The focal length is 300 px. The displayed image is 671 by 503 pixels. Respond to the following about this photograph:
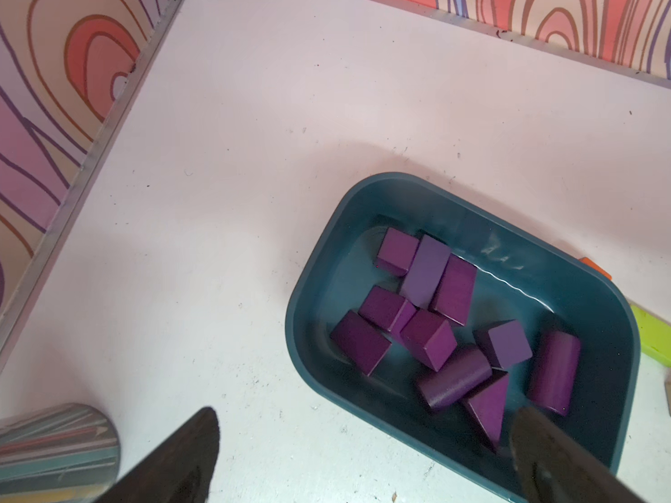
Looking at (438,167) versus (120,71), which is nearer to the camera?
(438,167)

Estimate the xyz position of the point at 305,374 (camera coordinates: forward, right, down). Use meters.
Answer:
(0.198, -0.018, 0.074)

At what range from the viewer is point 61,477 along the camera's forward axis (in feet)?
0.681

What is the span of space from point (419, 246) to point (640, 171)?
279mm

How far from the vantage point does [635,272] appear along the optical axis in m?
0.280

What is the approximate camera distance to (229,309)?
0.901 feet

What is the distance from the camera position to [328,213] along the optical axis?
296 millimetres

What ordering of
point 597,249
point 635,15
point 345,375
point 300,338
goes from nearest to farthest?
point 300,338 → point 345,375 → point 597,249 → point 635,15

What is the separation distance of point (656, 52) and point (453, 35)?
10.35 inches

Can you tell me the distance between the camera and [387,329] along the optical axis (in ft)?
0.782

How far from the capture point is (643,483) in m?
0.234

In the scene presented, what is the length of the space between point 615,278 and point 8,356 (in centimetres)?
54.4

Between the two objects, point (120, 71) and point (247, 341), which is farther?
point (120, 71)

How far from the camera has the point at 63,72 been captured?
12.60 inches

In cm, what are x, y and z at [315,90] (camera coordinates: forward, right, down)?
(33.0, -2.0, -16.2)

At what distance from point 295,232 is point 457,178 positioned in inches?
6.84

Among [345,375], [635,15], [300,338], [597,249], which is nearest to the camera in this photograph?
[300,338]

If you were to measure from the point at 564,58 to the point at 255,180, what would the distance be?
1.283 feet

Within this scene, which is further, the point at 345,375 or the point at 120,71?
the point at 120,71

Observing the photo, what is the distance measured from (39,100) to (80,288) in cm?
17.1

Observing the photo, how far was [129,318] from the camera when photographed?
274 millimetres

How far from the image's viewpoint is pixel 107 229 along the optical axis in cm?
29.3

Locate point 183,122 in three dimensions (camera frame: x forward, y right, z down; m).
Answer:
(0.320, -0.150, -0.120)
